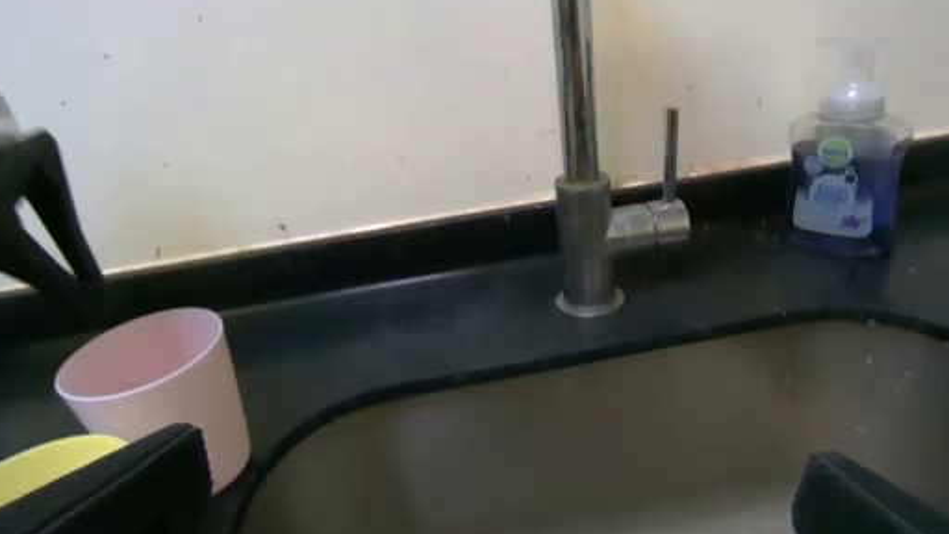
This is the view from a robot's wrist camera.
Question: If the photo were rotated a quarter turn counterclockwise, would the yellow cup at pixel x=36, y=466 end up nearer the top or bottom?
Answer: bottom

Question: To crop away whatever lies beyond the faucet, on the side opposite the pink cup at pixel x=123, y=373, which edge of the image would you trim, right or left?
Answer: right

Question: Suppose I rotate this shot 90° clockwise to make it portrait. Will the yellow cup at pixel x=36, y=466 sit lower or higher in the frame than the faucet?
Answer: higher

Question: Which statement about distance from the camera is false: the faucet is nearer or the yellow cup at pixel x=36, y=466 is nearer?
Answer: the faucet is nearer

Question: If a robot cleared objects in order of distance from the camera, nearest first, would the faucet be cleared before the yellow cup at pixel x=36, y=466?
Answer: no

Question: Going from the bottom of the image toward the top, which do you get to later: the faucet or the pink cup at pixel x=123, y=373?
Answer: the faucet

